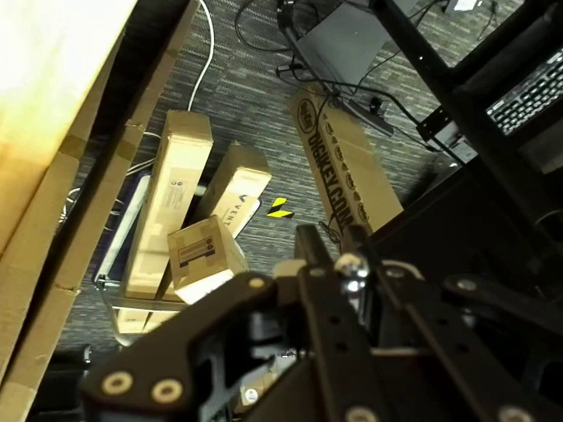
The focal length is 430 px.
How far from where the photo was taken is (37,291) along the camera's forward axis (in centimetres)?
53.0

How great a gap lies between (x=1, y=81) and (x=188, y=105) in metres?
1.203

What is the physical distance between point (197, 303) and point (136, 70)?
149.6cm

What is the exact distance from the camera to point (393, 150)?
1975 mm

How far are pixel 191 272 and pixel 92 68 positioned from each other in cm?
120.1

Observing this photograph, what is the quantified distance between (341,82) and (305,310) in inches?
60.52

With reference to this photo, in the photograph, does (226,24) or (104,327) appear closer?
(226,24)

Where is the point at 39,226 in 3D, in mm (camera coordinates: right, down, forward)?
(-312, 20, 537)

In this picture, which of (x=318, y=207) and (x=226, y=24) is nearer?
(x=226, y=24)

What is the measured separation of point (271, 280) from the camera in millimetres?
122

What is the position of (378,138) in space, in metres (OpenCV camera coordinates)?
(0.417, -0.314, 1.889)

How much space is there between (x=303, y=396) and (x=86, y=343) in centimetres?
302.7

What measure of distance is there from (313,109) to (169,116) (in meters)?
0.542

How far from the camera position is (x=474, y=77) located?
0.923m

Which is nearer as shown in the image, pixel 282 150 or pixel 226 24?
pixel 226 24

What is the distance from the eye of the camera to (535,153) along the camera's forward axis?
803 mm

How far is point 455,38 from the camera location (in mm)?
1638

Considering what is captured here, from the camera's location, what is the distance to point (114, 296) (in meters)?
2.051

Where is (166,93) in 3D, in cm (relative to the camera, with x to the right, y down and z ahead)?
(-43.7, -44.5, 160.5)

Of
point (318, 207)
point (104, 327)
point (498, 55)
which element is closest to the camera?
point (498, 55)

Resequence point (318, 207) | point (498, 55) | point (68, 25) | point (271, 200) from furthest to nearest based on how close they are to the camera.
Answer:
1. point (318, 207)
2. point (271, 200)
3. point (498, 55)
4. point (68, 25)

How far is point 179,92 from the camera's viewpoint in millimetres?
1612

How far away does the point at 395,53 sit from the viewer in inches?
63.07
